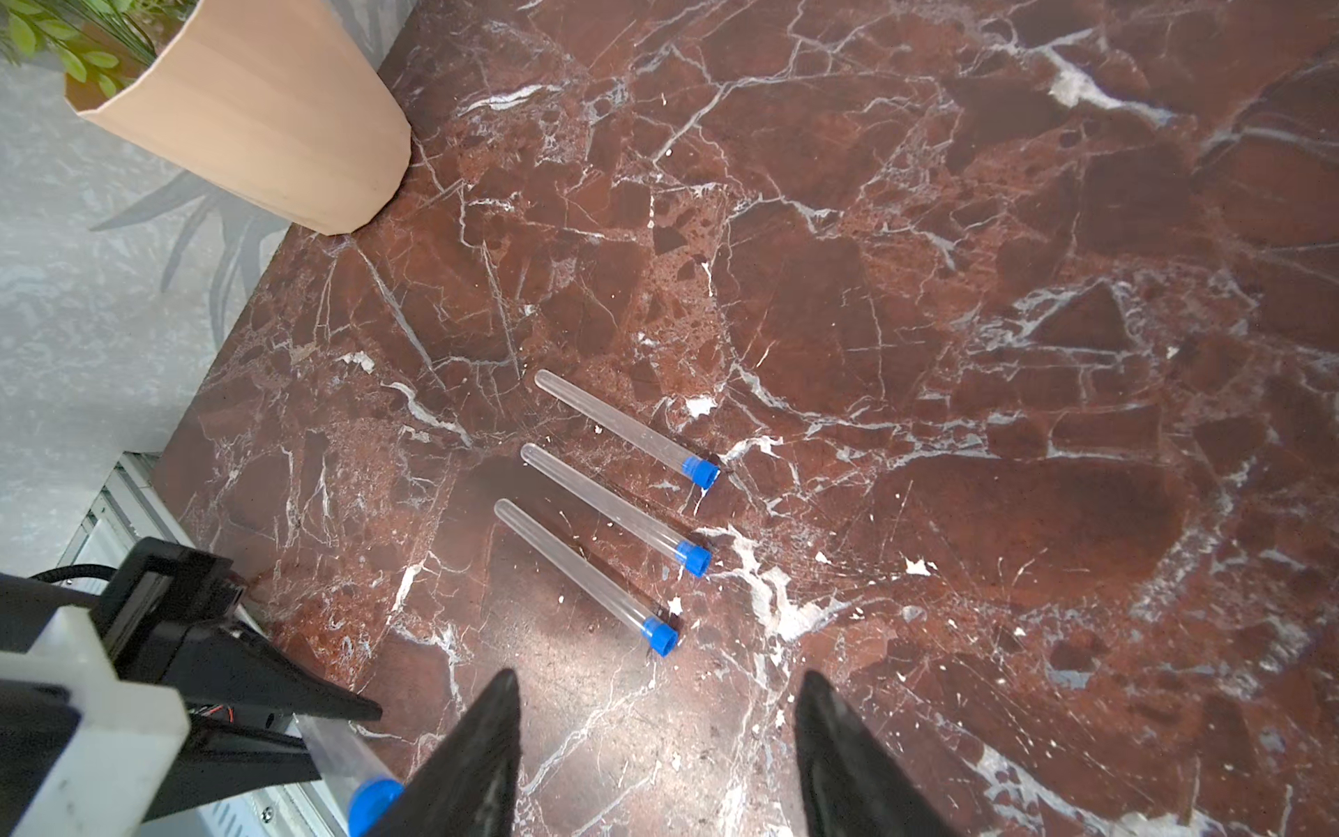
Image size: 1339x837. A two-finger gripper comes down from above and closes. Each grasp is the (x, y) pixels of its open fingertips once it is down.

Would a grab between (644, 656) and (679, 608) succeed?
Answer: Yes

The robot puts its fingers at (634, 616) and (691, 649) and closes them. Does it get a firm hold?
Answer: Yes

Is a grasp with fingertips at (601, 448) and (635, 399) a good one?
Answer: Yes

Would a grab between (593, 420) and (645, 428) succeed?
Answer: No

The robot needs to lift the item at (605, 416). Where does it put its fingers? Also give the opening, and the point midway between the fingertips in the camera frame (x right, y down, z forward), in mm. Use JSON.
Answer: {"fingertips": [[596, 462], [642, 386]], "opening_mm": 62, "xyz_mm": [-25, 2, 342]}

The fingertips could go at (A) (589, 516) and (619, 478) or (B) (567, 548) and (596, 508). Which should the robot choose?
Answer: A

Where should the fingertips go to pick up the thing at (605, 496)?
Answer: [[597, 530], [623, 476]]

